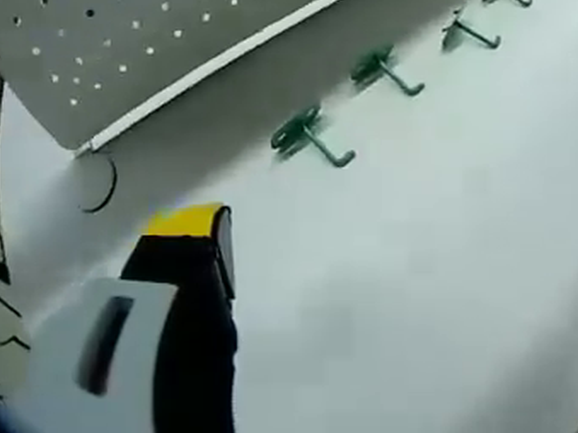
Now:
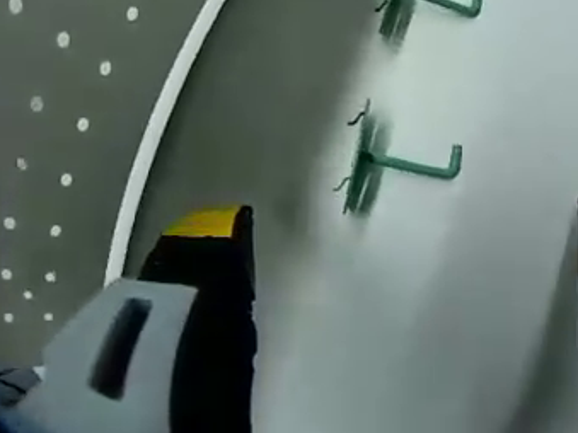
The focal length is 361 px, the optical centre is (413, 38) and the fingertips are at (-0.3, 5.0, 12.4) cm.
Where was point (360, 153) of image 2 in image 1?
[301, 125]
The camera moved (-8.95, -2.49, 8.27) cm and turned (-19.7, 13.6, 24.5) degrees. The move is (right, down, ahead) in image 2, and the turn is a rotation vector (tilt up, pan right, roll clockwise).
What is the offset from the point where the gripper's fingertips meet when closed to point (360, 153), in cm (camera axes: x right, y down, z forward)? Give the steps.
Same point in image 1: (301, 125)
Lens distortion: small
Without the rotation = (301, 125) rotated by (19.7, -13.6, -24.5) degrees = (232, 64)
Parallax in x = 232 - 360 = -128 px
Pixels from centre = 232 - 413 = -181 px
Depth = (focal length * move right - pixels from centre * move ahead) / parallax = (361 * (-8.95) - (-181) * 8.27) / (-128) = (-3230.95 - (-1496.87)) / (-128) = -1734.08 / (-128) = 13.5 cm
Right of the camera ≈ -2.0 cm
Down from the camera ≈ 4.5 cm
Offset = (right, down, depth) - fingertips = (-2.0, 4.5, 13.5) - (-0.3, 5.0, 12.4) = (-1.7, -0.5, 1.1) cm
Is that point where the fingertips would close? maybe
